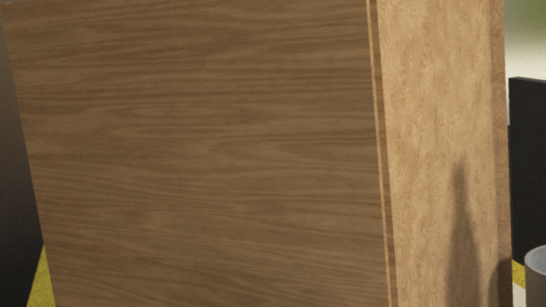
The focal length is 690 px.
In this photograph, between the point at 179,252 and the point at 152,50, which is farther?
the point at 179,252

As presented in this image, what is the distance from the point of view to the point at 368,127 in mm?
346

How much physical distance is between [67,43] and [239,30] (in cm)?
13.7

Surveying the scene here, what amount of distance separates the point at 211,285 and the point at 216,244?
0.029 meters

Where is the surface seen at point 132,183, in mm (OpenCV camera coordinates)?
(-91, 19, 445)

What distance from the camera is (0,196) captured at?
1725 mm

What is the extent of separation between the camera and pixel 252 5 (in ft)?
1.196

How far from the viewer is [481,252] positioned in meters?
0.497

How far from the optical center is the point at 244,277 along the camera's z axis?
0.413 metres

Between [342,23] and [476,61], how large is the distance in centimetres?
17.1

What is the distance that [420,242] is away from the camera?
391 millimetres

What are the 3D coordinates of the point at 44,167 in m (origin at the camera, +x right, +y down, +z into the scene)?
(-0.163, 0.010, 0.488)

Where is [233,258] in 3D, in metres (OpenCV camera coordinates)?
(-0.024, 0.063, 0.414)

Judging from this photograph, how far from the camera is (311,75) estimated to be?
35.6 centimetres

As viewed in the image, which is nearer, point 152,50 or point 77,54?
point 152,50

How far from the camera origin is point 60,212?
49.0 cm

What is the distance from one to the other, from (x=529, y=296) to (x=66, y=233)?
0.337 metres

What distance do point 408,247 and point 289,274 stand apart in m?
0.070

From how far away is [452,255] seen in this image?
441 millimetres

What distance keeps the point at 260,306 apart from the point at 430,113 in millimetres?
152
